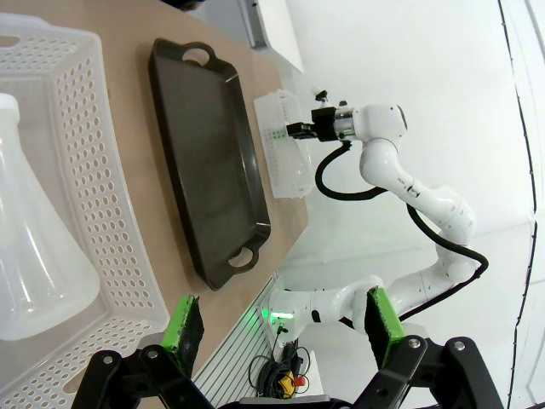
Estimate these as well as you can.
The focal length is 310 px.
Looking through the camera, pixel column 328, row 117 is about 75.6 centimetres away.
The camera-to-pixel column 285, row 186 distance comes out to 81.1 centimetres.
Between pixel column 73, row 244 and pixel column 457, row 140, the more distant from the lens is pixel column 457, row 140.
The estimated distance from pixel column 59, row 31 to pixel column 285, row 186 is 67.4 centimetres.
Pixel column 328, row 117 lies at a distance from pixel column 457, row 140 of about 114.2 centimetres.
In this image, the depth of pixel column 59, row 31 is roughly 17.6 centimetres.
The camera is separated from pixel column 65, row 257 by 18.5 centimetres.
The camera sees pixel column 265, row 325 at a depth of 103.0 centimetres.
